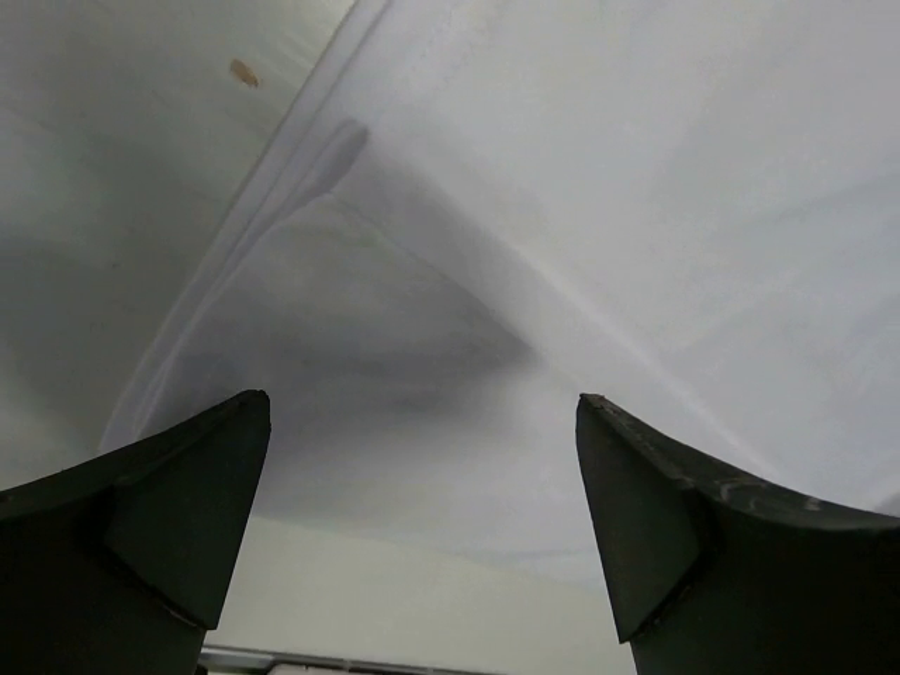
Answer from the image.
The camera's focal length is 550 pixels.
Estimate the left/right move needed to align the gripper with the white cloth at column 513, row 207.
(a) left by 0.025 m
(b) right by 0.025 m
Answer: b
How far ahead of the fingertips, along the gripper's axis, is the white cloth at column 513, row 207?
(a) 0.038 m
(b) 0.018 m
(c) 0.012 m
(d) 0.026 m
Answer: a
